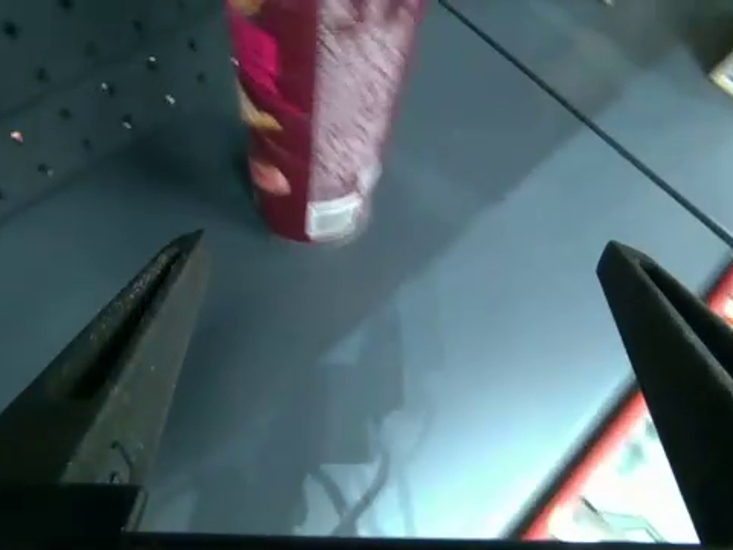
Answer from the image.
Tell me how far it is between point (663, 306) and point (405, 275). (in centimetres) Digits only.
18.1
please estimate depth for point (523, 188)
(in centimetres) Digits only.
31.0
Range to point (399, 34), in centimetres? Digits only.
14.5
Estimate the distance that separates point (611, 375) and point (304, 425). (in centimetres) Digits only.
16.4
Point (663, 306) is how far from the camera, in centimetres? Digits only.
9.9
